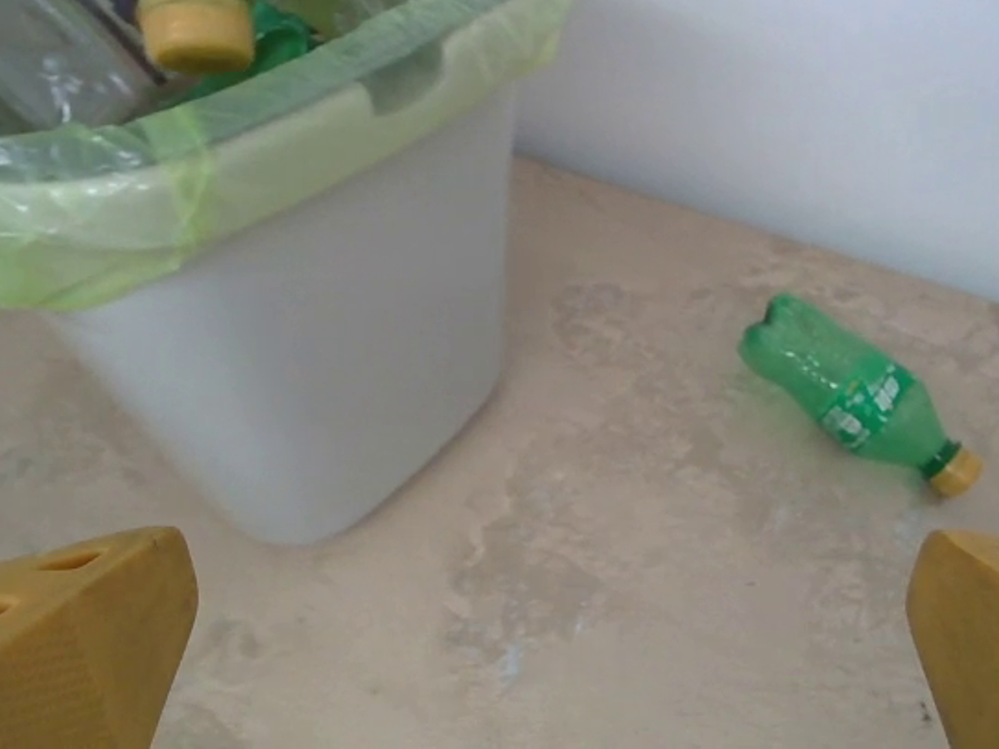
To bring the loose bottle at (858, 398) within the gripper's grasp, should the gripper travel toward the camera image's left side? no
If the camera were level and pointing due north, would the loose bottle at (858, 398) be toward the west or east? east
